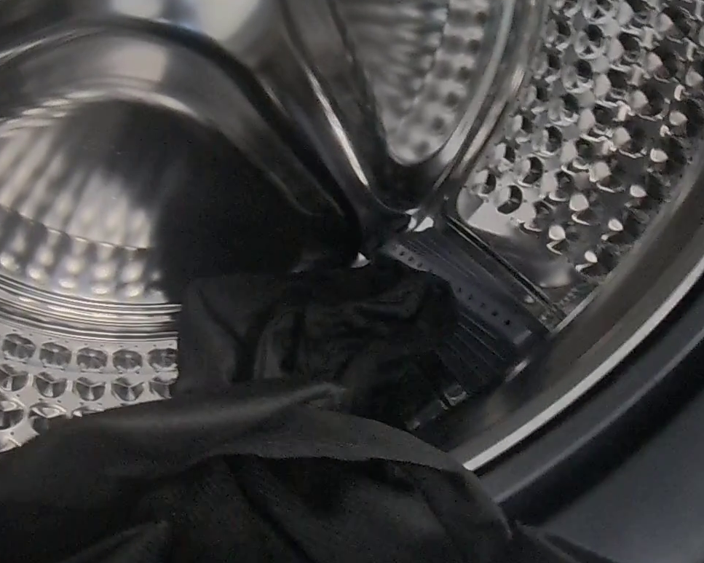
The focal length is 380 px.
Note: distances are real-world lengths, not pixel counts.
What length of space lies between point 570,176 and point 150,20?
0.275 meters

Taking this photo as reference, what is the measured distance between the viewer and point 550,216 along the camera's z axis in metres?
0.257

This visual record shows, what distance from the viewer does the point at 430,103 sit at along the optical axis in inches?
11.73

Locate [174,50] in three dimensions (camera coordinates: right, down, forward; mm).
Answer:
(-97, -133, 187)

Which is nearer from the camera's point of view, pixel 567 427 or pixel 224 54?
pixel 567 427

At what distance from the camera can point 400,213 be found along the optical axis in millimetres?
323

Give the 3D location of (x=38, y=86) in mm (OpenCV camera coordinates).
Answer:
(-169, -116, 161)

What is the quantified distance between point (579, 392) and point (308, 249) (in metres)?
0.238

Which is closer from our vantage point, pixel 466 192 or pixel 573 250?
pixel 573 250

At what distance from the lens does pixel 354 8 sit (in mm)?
218

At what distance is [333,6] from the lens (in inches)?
8.18

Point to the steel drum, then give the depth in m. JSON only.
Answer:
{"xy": [69, 191], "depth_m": 0.210}

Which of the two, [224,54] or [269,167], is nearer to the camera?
[224,54]

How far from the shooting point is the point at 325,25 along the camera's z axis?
21.2cm

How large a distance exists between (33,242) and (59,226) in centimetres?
2.3

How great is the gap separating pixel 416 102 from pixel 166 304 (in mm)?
256

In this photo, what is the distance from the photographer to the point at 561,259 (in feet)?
0.802

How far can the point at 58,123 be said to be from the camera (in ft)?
0.594
